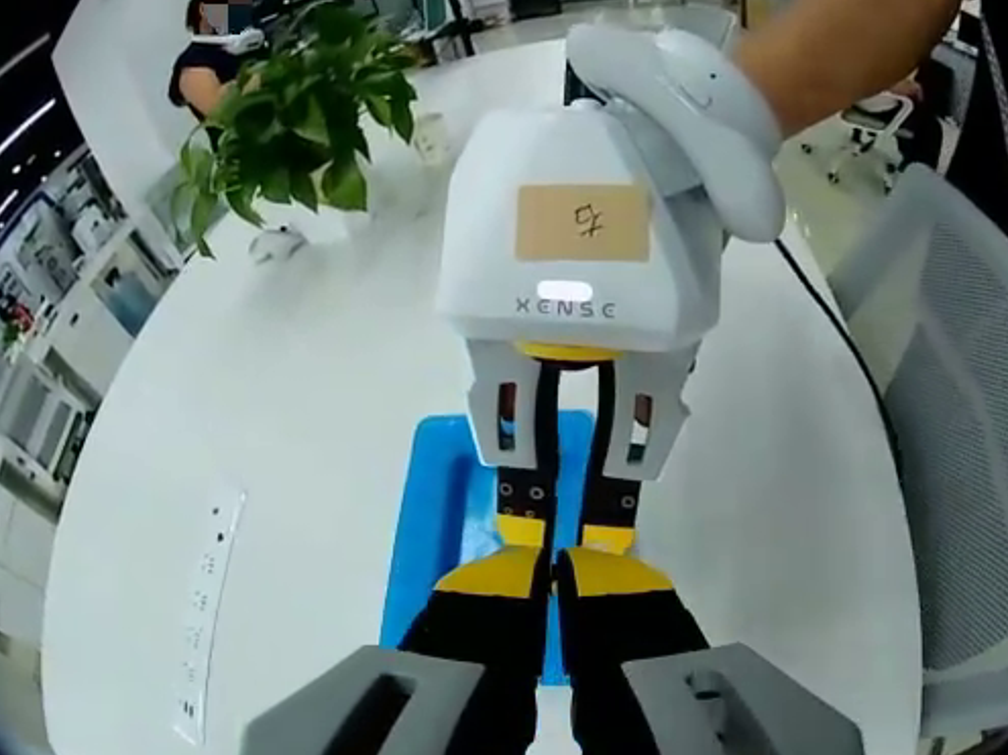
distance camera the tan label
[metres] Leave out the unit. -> 0.079
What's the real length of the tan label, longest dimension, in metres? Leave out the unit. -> 0.025
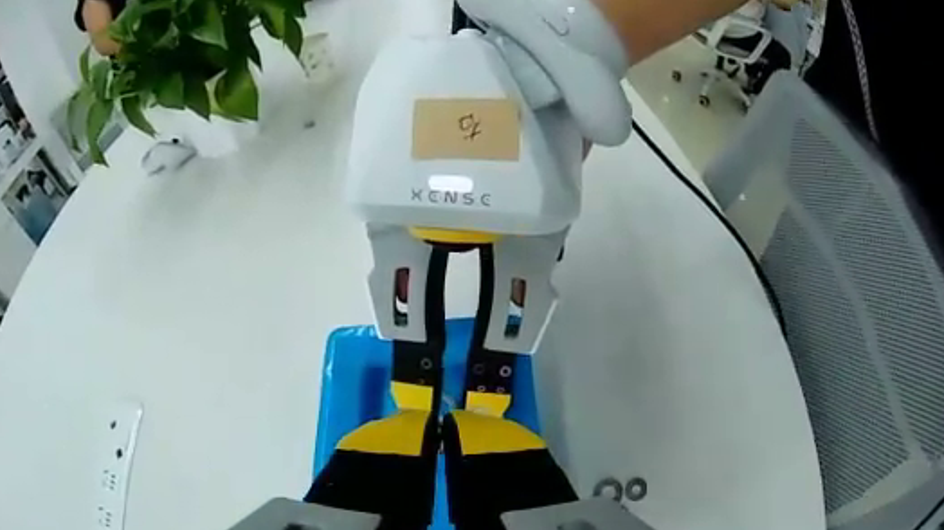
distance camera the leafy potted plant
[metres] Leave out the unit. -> 0.347
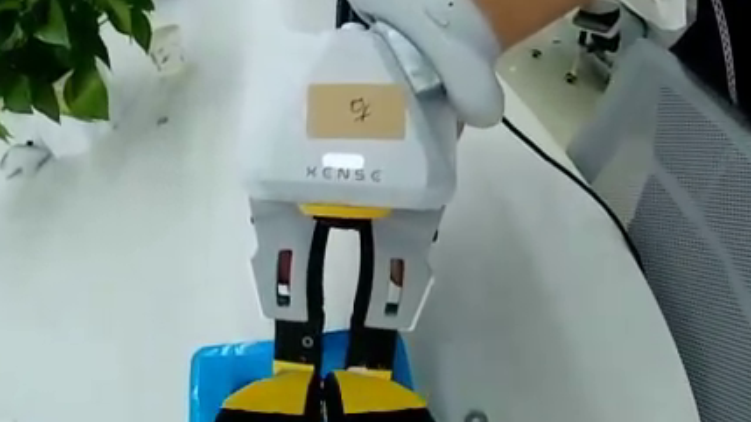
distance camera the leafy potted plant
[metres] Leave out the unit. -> 0.309
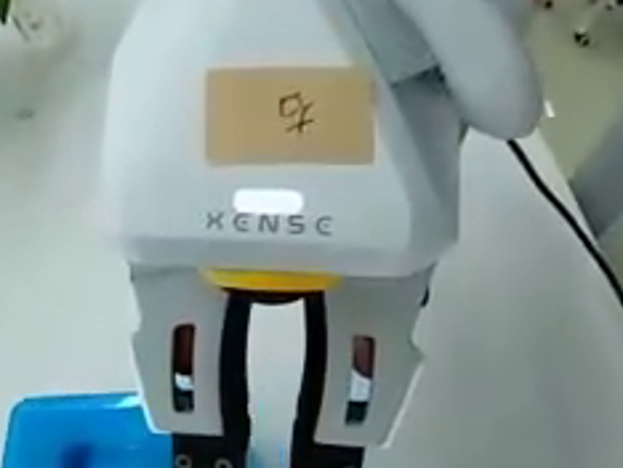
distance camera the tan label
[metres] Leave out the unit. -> 0.084
